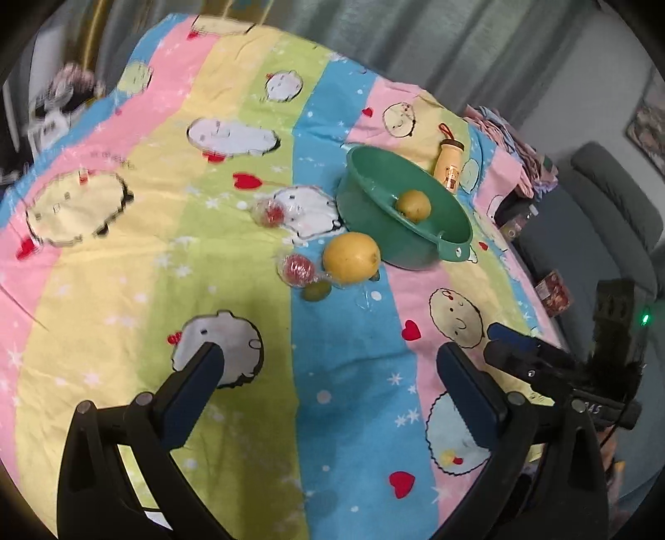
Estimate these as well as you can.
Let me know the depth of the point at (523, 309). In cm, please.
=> It's 43.9 centimeters away.
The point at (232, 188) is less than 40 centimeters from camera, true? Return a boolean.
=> True
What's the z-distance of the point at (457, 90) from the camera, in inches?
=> Approximately 34.5 inches.
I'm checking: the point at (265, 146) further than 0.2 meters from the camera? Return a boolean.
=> True
